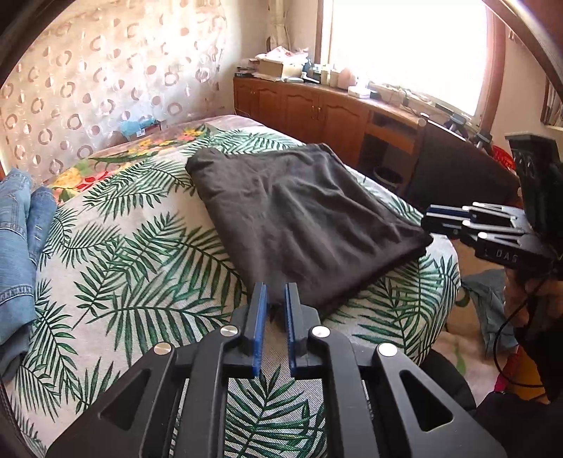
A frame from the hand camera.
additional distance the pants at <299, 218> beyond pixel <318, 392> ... 10.0 cm.
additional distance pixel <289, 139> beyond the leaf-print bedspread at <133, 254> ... 20.8 cm.
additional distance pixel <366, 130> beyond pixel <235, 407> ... 101.7 cm.
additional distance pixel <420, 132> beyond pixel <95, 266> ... 37.1 cm.
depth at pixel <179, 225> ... 22.8 cm.
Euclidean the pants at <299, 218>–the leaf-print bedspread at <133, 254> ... 18.0 cm.
